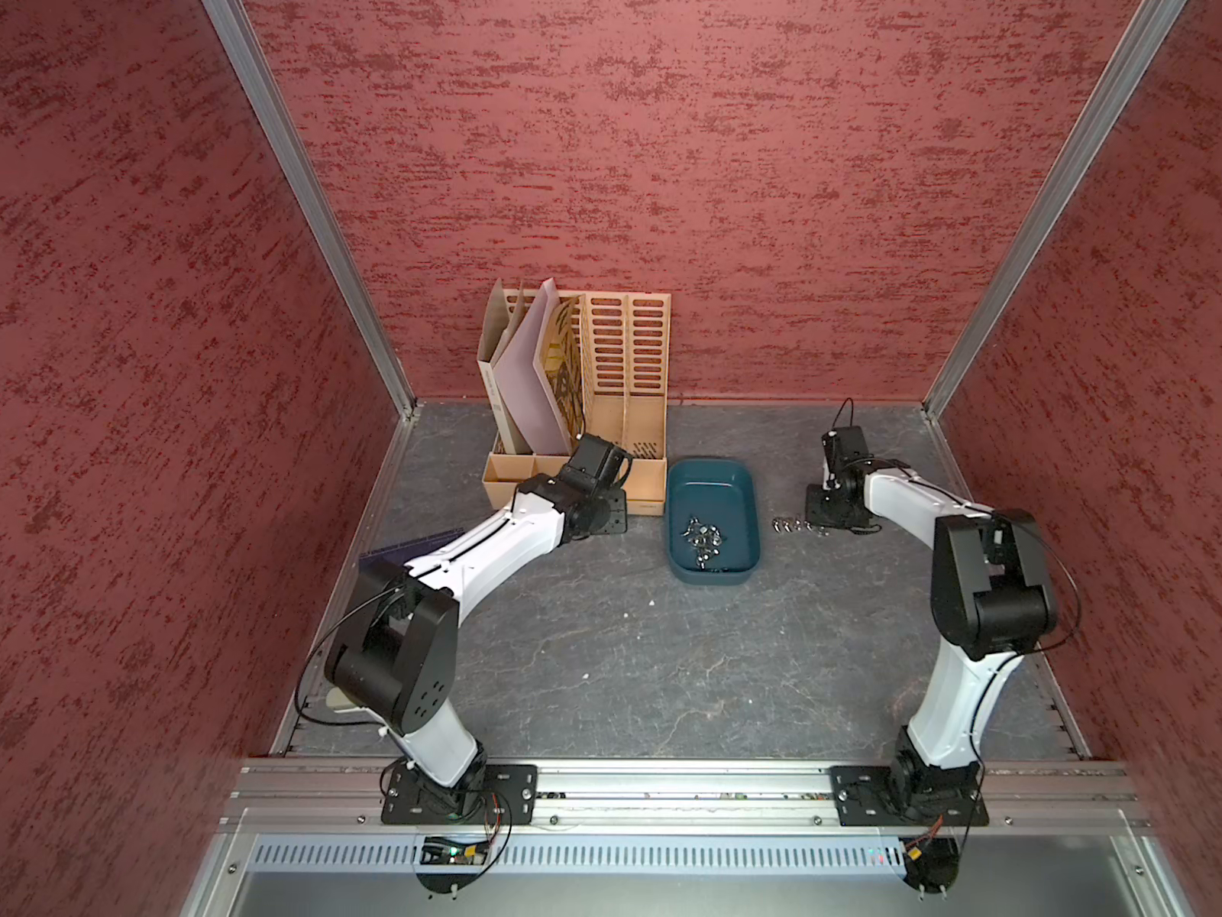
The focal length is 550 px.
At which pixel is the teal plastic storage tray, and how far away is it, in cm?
(712, 505), 104.5 cm
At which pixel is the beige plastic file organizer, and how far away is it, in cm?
(626, 334), 111.4 cm
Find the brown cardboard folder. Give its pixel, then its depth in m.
(502, 310), 1.054 m
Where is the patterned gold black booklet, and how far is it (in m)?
(566, 349), 1.070 m
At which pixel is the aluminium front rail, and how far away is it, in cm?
(1061, 796), 77.6 cm
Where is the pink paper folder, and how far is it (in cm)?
(543, 426), 104.1 cm
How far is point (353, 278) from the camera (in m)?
1.006
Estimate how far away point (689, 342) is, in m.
1.140
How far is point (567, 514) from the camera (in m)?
0.630
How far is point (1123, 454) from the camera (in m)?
0.783
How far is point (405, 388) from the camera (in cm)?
122.3
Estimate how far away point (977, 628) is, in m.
0.523
